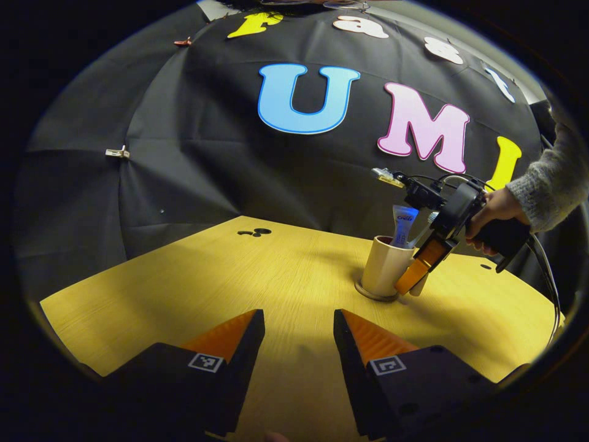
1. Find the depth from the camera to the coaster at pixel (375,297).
30.1cm.
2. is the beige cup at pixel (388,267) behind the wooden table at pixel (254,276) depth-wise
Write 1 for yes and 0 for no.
0
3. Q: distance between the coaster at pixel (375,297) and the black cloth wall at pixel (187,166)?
72.4cm.
